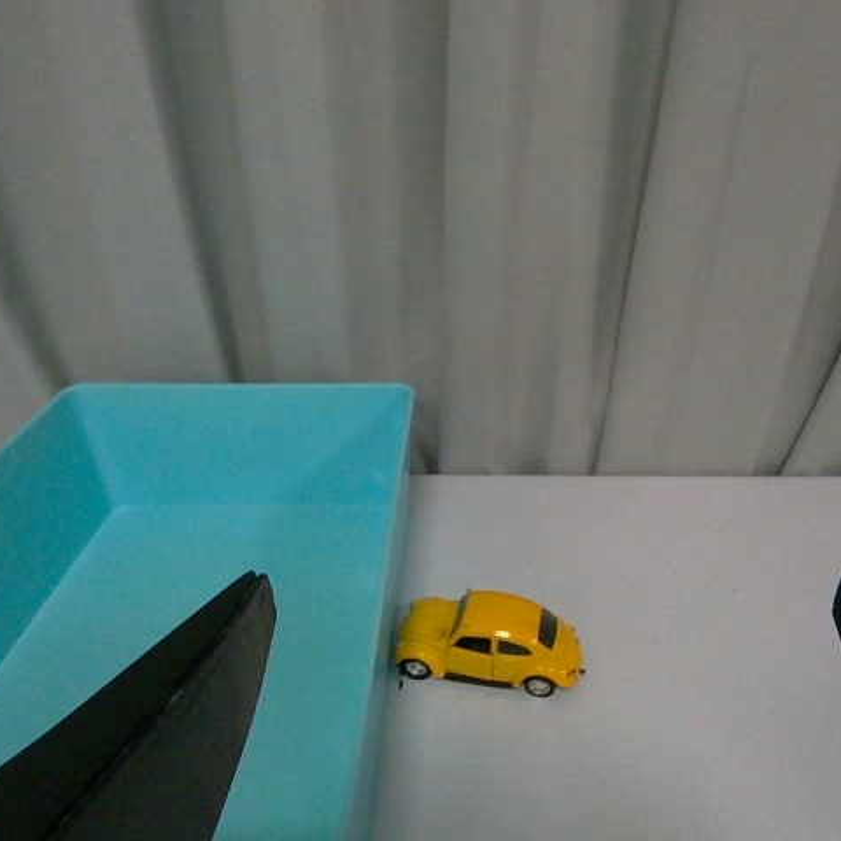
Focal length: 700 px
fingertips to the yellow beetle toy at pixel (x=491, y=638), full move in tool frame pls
left 0.2 centimetres, then down 21.8 centimetres, then forward 19.5 centimetres
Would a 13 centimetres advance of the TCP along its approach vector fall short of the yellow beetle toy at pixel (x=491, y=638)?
yes
